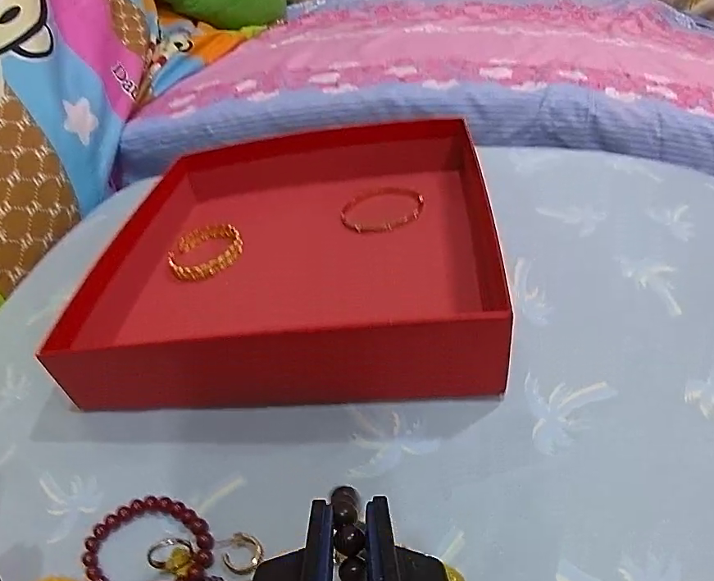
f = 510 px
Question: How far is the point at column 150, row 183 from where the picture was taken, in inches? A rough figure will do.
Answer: 21 inches

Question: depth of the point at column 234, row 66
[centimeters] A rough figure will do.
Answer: 71 centimeters

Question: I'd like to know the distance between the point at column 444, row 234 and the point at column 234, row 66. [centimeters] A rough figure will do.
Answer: 54 centimeters

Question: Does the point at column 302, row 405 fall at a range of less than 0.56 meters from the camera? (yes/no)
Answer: yes

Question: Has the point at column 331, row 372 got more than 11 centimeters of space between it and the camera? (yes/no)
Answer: yes

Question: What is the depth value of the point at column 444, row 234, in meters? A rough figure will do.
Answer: 0.34 meters

